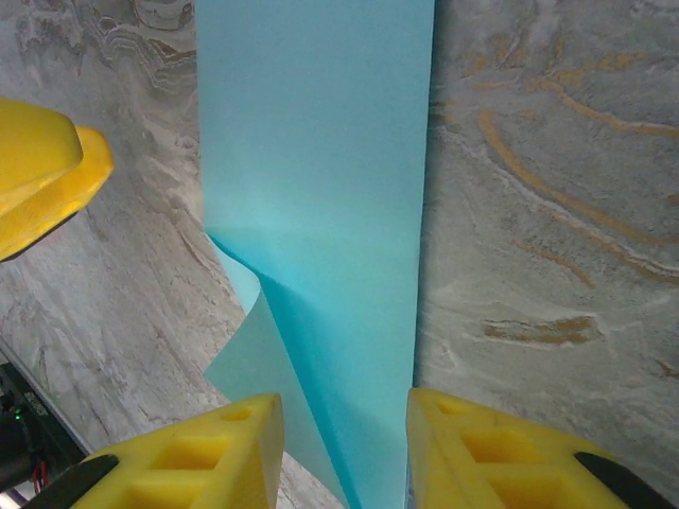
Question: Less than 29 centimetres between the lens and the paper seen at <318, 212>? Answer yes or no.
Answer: Yes

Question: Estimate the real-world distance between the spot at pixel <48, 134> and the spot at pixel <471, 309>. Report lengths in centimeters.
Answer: About 12.3 centimetres

